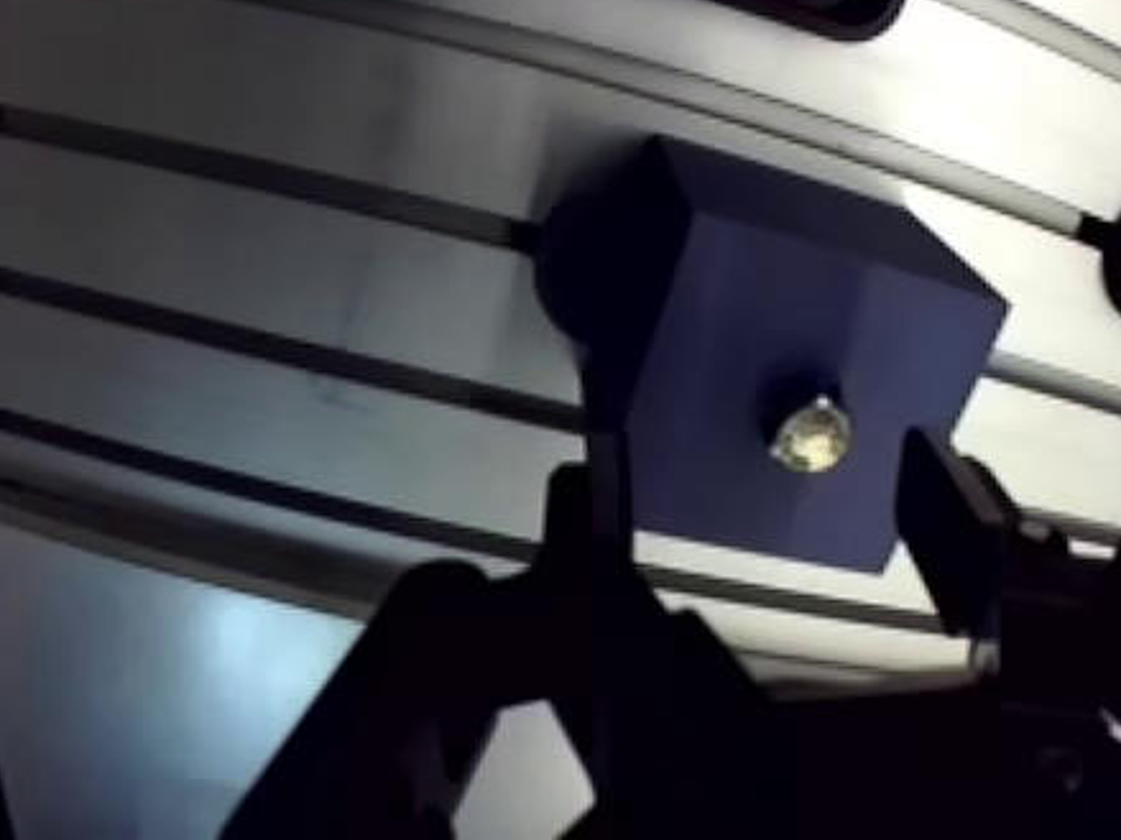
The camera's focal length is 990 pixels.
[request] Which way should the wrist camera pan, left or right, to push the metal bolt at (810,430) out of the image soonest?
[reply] left
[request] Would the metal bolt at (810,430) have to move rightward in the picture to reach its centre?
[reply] no
